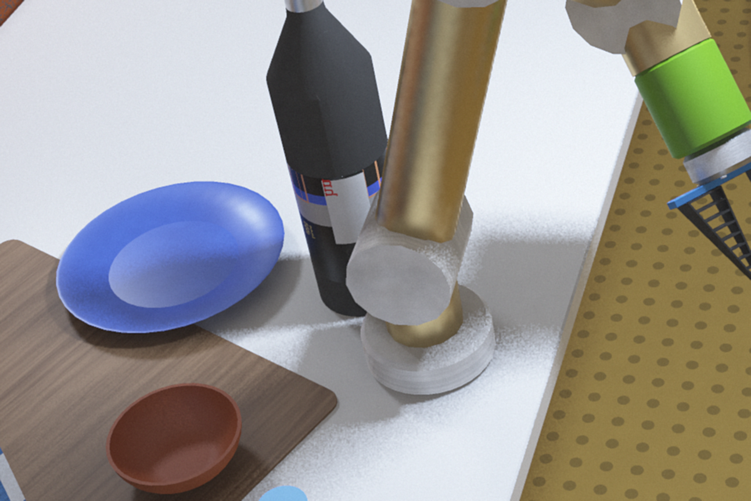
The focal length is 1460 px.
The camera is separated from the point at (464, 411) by 1.190 m.
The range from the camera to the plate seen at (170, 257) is 1.401 m.
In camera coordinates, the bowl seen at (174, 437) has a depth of 1.212 m.
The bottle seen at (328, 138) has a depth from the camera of 1.177 m.
